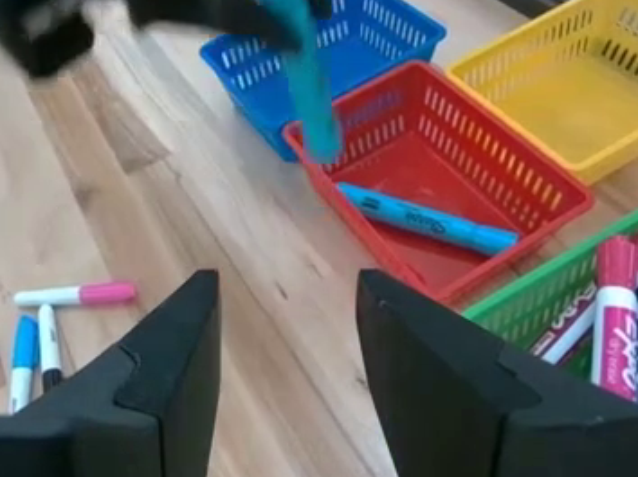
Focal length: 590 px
Tell me the sideways distance I'd have to cover to line up with the blue marker at pixel (294, 42). Give it in mm. A rough figure will do. Count left as positive. -> -14
The blue marker at pixel (294, 42): how far in front of the fingers, along the direction the hand points (mm)? A rough figure will do. -> 147
